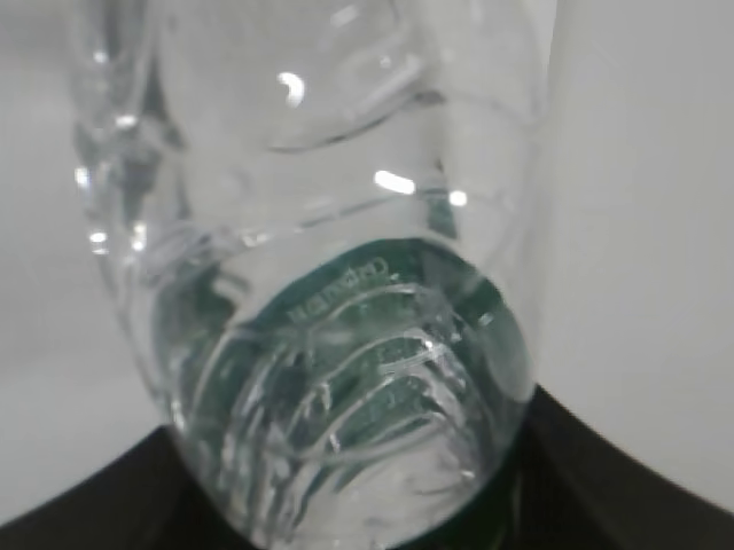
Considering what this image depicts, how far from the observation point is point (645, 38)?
11.45 inches

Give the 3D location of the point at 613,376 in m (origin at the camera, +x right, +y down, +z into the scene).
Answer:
(0.141, 0.071, 0.328)

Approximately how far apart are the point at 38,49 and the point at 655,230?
0.30 m

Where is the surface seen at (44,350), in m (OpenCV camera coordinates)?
(-0.138, 0.041, 0.241)

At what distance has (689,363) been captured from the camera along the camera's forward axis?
0.32 m

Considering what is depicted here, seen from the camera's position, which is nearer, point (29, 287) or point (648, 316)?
point (29, 287)

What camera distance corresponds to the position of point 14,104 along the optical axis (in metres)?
0.21

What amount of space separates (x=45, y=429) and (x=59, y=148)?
0.12 meters

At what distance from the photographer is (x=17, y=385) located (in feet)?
0.77

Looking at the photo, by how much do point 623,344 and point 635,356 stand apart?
0.41 inches

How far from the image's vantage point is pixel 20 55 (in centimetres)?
21.0

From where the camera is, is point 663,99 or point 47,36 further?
point 663,99

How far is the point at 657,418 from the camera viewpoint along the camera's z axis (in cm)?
32.9

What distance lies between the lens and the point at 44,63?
0.713 feet

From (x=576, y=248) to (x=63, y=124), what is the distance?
10.20 inches

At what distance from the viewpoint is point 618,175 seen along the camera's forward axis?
307 mm

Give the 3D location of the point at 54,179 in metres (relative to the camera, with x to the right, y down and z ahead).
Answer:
(-0.128, -0.031, 0.231)

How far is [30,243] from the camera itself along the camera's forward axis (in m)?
0.23

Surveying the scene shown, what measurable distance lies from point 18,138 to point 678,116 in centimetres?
30.6

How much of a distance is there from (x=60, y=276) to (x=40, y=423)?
2.57 inches

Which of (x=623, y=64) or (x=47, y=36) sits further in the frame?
(x=623, y=64)
